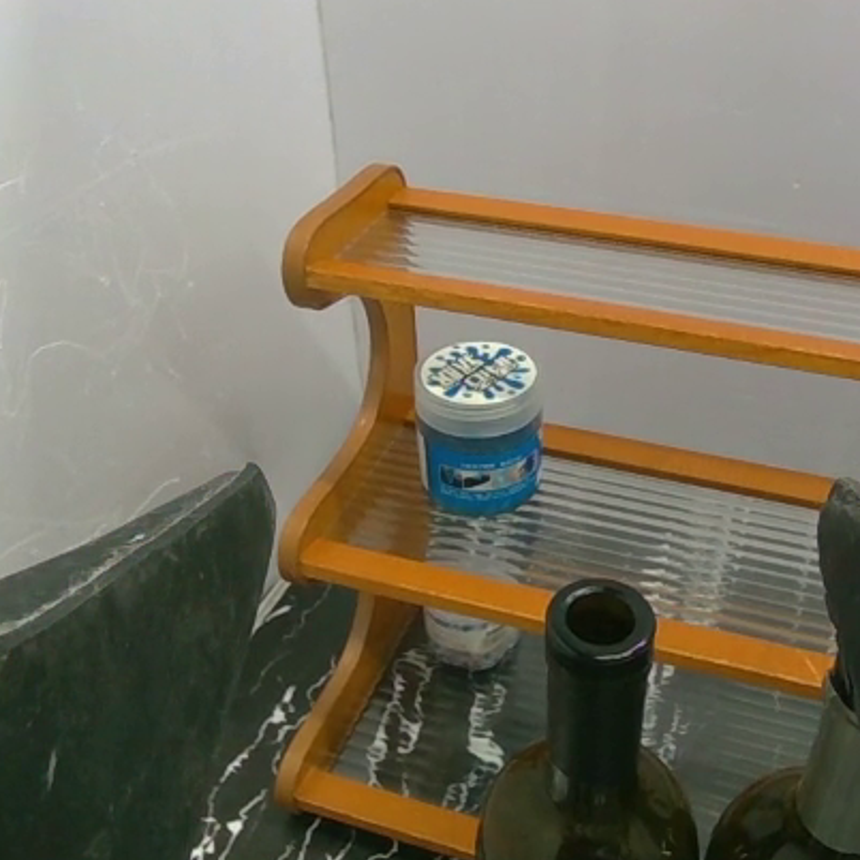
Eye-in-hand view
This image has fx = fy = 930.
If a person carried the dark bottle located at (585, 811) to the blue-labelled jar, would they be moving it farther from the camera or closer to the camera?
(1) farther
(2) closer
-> 1
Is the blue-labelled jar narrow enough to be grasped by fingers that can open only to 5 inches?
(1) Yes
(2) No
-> 1
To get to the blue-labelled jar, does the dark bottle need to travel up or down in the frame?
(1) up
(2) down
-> 1
